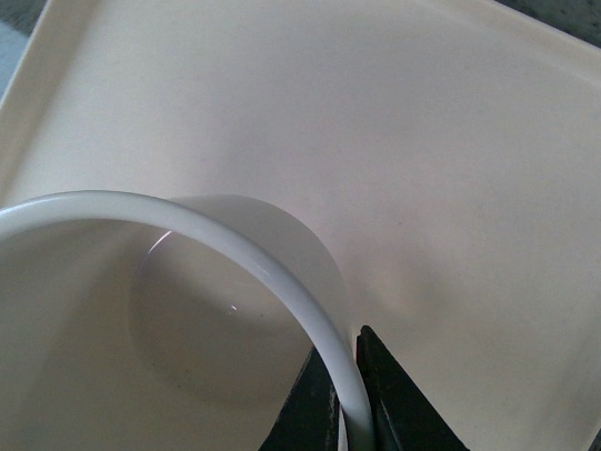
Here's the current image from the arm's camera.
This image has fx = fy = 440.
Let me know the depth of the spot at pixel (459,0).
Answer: Looks like 19.7 cm.
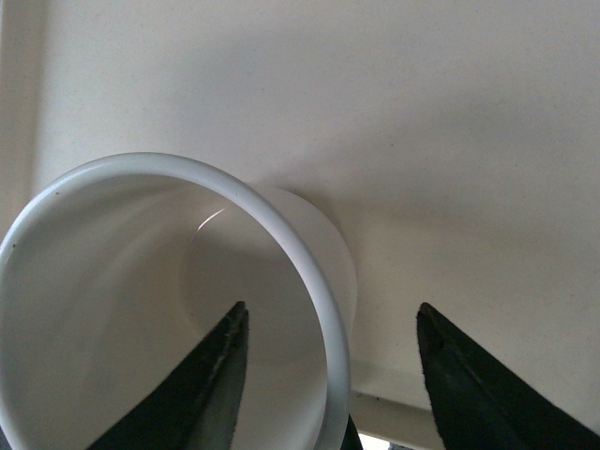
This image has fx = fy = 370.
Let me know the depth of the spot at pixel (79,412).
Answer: Looks like 10.4 cm.
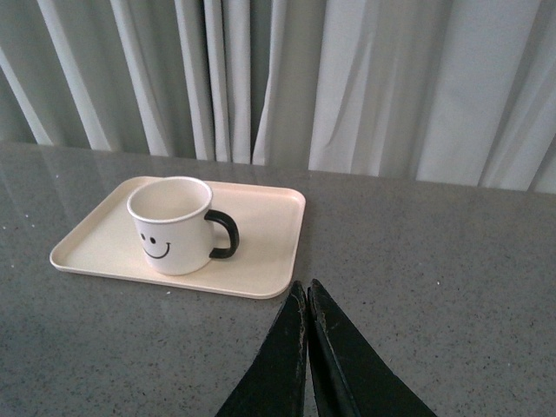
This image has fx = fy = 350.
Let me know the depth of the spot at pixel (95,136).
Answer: Looks like 69.5 cm.
